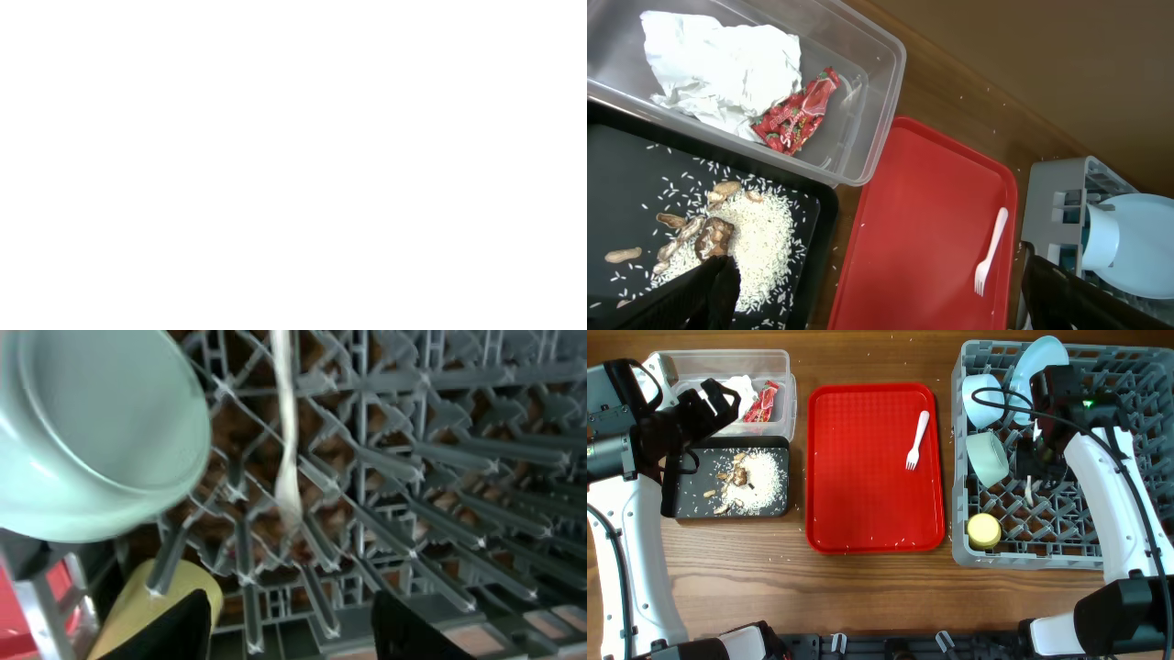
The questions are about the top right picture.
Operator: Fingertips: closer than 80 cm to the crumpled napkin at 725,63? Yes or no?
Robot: Yes.
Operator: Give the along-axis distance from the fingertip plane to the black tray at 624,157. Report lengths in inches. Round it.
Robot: Approx. 8 in.
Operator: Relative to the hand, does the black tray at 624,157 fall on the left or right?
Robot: Left.
